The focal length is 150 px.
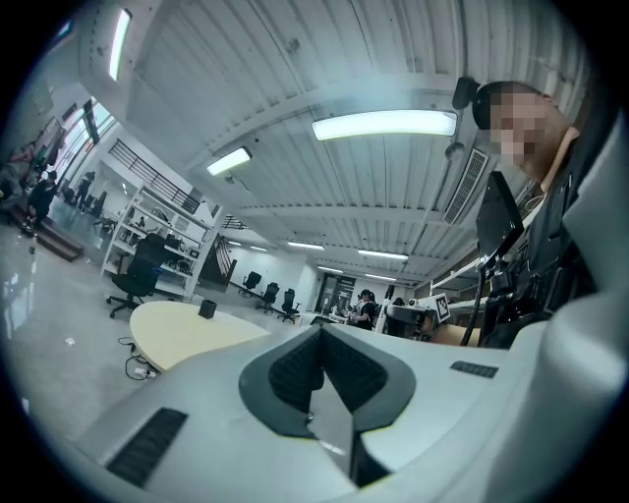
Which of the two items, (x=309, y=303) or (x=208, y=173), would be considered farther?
(x=309, y=303)

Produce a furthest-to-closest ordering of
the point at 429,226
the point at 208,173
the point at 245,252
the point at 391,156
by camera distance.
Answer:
the point at 245,252
the point at 208,173
the point at 429,226
the point at 391,156

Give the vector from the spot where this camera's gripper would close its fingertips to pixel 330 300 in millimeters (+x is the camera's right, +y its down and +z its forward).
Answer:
(477, 1759, 5029)

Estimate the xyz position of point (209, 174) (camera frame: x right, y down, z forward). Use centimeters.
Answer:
(-243.6, -171.3, 273.3)

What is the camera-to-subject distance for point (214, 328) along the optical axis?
2.627ft

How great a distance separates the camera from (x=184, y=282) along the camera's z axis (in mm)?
3029

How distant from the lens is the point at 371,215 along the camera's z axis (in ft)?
8.124

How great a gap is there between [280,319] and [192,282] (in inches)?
116.05

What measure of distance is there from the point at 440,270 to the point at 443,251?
65.4cm

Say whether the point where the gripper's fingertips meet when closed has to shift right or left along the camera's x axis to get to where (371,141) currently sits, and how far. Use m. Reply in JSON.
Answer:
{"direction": "right", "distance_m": 0.602}

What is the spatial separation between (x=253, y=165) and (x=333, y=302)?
4.688 meters

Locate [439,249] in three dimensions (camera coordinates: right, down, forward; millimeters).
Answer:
(2946, -12, 2980)

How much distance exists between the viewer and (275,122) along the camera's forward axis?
144.4 centimetres

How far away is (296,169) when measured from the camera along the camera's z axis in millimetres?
2162

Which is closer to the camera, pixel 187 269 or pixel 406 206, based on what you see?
pixel 406 206

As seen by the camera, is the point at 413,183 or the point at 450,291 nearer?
the point at 413,183

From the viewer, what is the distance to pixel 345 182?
215.0 cm

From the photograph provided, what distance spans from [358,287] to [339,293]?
696 mm

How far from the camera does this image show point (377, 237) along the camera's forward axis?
3.431m

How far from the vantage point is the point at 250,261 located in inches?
237.62

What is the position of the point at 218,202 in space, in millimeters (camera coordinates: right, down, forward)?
(-2695, -1282, 3540)

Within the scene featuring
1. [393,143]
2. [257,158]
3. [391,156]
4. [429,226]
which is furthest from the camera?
[429,226]

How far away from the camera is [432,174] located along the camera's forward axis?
147.3 cm

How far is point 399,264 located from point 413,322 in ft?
15.807

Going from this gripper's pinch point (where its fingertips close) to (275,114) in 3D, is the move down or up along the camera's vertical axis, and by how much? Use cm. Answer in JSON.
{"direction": "up", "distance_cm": 145.0}

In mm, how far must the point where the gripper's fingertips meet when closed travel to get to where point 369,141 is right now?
1925

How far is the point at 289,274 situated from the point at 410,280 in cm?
431.3
